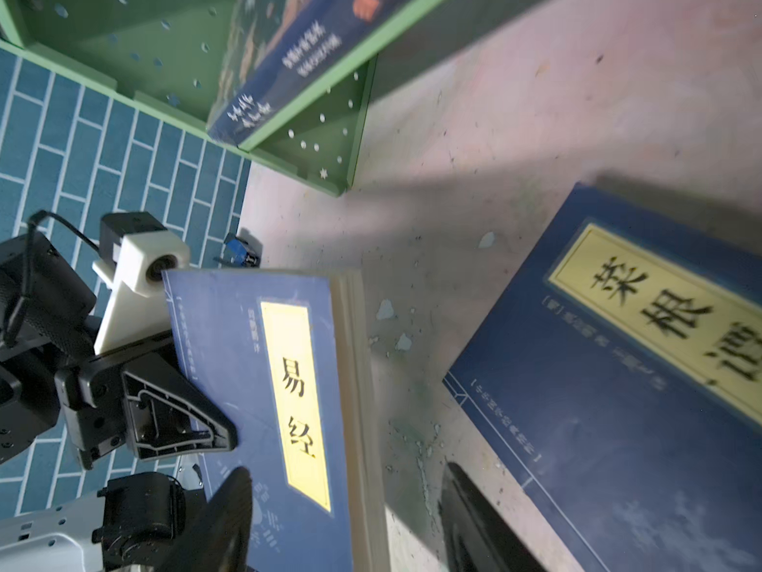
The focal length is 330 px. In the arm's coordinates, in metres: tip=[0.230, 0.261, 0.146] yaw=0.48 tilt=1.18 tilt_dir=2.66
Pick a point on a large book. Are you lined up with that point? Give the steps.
Large book: pixel (622, 378)
Where the gripper would land if lowered vertically: (529, 463)
Offset right in the picture ≈ 0.045 m
Offset up in the picture ≈ 0.031 m
Picture right, in the arm's axes = (cos(yaw), sin(yaw)) = (cos(0.48), sin(0.48)) = (0.887, 0.462)
Picture up, in the arm's axes = (-sin(yaw), cos(yaw)) = (-0.462, 0.887)
Move = offset right × picture right + offset up × picture up = 0.045 × (0.887, 0.462) + 0.031 × (-0.462, 0.887) = (0.026, 0.048) m
Goal = tip + move = (0.230, 0.261) + (0.026, 0.048) = (0.256, 0.309) m
Length of the move = √(0.026² + 0.048²) = 0.055 m
Lined up (within 0.02 m)? 0.055 ≥ 0.02, so no
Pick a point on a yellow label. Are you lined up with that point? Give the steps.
Yellow label: pixel (726, 341)
Where the gripper would land if lowered vertically: (529, 463)
Offset right in the picture ≈ 0.077 m
Offset up in the picture ≈ 0.039 m
Picture right, in the arm's axes = (cos(yaw), sin(yaw)) = (cos(0.48), sin(0.48)) = (0.887, 0.462)
Picture up, in the arm's axes = (-sin(yaw), cos(yaw)) = (-0.462, 0.887)
Move = offset right × picture right + offset up × picture up = 0.077 × (0.887, 0.462) + 0.039 × (-0.462, 0.887) = (0.050, 0.070) m
Goal = tip + move = (0.230, 0.261) + (0.050, 0.070) = (0.280, 0.331) m
Length of the move = √(0.050² + 0.070²) = 0.086 m
Lined up (within 0.02 m)? 0.086 ≥ 0.02, so no
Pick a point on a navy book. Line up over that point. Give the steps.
Navy book: pixel (298, 28)
Where the gripper would land if lowered vertically: (529, 463)
Offset right in the picture ≈ 0.003 m
Offset up in the picture ≈ 0.164 m
Picture right, in the arm's axes = (cos(yaw), sin(yaw)) = (cos(0.48), sin(0.48)) = (0.887, 0.462)
Picture up, in the arm's axes = (-sin(yaw), cos(yaw)) = (-0.462, 0.887)
Move = offset right × picture right + offset up × picture up = 0.003 × (0.887, 0.462) + 0.164 × (-0.462, 0.887) = (-0.073, 0.147) m
Goal = tip + move = (0.230, 0.261) + (-0.073, 0.147) = (0.157, 0.408) m
Length of the move = √((-0.073)² + 0.147²) = 0.164 m
Lined up already (within 0.02 m)? 0.164 ≥ 0.02, so no
